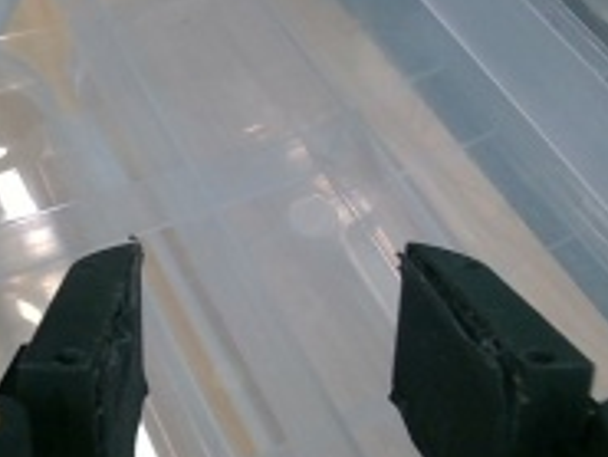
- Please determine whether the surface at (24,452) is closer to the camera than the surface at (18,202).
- yes
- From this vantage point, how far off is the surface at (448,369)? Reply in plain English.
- The photo places the surface at (448,369) at a depth of 3.5 inches.
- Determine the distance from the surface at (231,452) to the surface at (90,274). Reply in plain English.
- Measured in 3D, the distance from the surface at (231,452) to the surface at (90,274) is 8.9 inches.
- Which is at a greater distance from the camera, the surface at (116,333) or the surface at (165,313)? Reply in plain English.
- Between the surface at (116,333) and the surface at (165,313), the object deeper in the scene is the surface at (165,313).
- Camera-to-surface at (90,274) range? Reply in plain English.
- The distance between the camera and the surface at (90,274) comes out to 3.6 inches.
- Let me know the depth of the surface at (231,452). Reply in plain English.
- The camera is separated from the surface at (231,452) by 11.8 inches.
